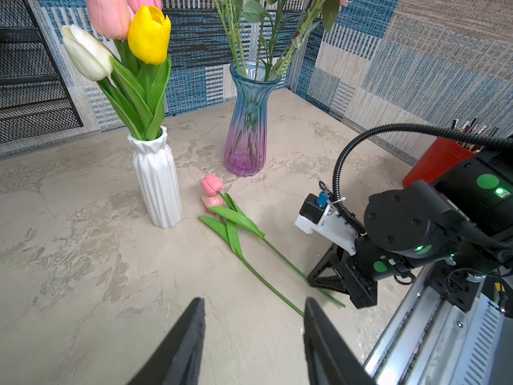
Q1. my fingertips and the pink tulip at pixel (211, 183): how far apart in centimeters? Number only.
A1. 34.4

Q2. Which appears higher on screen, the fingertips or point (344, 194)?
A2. point (344, 194)

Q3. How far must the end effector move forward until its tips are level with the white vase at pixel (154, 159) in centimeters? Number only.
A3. 22.8

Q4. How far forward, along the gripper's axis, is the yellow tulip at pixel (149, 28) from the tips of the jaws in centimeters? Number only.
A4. 15.0

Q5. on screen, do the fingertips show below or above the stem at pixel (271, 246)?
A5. below

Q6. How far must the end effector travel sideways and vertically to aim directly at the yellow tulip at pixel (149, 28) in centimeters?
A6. left: 8.7, then up: 11.7

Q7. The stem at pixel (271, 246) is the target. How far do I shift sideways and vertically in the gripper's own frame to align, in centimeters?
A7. right: 2.9, then down: 19.1

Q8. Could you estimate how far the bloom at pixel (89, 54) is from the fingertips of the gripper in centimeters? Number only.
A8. 23.3

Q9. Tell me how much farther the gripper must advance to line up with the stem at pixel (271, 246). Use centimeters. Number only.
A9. 25.4

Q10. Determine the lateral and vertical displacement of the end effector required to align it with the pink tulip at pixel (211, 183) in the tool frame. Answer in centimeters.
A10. left: 8.7, then down: 9.8

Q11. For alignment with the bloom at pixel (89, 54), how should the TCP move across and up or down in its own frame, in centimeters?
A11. left: 14.4, then up: 10.0

